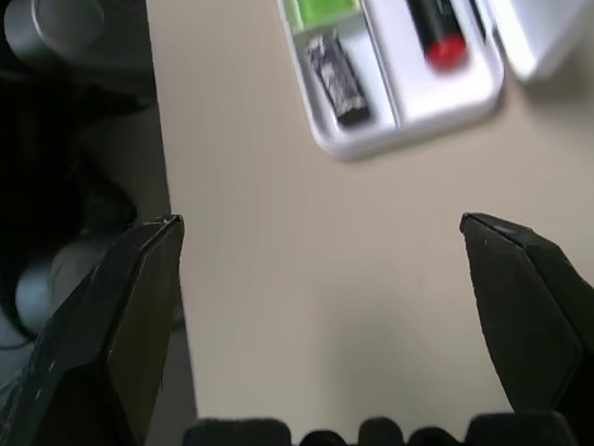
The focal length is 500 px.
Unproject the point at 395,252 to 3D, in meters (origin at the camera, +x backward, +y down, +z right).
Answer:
(-0.217, 0.012, 0.042)

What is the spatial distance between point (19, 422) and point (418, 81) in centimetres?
20.2

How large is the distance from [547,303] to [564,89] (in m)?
0.16

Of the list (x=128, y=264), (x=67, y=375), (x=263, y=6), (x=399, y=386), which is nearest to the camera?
(x=67, y=375)

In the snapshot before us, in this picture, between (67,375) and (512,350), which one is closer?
(67,375)

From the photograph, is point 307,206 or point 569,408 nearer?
point 569,408

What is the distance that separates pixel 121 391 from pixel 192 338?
0.511 feet

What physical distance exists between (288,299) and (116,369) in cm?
14.7

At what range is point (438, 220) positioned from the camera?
8.46 inches

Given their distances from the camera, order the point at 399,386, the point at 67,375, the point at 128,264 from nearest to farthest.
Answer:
the point at 67,375, the point at 128,264, the point at 399,386

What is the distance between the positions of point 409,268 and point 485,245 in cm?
10.4

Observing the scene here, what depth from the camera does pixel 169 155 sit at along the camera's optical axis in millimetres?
250

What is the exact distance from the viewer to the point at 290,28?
0.787ft

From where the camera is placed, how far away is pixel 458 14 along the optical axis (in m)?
0.22

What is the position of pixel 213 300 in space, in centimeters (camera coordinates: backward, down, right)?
(-23.2, 3.6, -3.9)

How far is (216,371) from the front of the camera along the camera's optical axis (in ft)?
0.74

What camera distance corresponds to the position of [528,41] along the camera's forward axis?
190 mm

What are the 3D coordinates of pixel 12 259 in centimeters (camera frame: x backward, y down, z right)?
(-38.6, 2.9, -22.3)

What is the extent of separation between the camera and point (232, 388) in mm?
223

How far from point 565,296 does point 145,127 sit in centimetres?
110.1

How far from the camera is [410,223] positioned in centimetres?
21.7

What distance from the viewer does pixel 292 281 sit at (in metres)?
0.23

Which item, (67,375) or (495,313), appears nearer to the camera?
(67,375)
